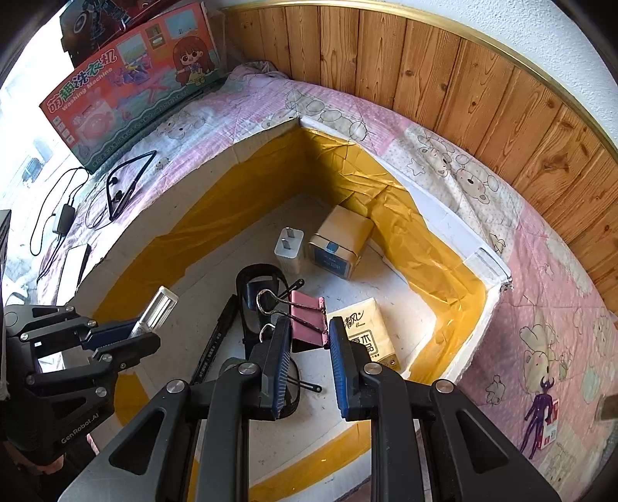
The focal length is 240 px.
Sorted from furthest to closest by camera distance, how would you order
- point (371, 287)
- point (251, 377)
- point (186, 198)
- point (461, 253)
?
point (371, 287) > point (186, 198) > point (461, 253) > point (251, 377)

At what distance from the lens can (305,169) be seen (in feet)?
0.761

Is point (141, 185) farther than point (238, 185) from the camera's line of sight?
Yes

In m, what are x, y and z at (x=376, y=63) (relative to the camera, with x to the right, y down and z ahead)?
(0.120, -0.349, 0.296)

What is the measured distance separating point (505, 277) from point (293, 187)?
21.9 centimetres

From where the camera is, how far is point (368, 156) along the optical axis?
16.1 centimetres

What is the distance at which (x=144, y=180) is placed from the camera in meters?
0.324

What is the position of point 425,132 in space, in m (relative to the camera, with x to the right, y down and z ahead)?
(0.200, -0.223, 0.328)

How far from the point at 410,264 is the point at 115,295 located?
27.5cm

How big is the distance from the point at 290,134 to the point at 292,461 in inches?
11.90

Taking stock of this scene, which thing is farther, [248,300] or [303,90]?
[303,90]

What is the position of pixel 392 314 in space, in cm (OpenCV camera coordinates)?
(8.3, 5.1, 22.0)

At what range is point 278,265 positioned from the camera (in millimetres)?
244

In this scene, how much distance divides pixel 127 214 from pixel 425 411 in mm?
422

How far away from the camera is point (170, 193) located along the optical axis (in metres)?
0.157

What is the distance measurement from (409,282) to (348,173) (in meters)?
0.122

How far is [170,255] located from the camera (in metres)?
0.194

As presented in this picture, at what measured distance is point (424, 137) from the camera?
1.066 ft

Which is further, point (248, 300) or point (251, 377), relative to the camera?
point (248, 300)

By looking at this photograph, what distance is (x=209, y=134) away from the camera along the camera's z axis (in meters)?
0.358

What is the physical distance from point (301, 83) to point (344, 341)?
0.505 metres

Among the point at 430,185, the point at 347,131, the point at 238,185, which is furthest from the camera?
the point at 347,131

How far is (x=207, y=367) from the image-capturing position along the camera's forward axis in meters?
0.199
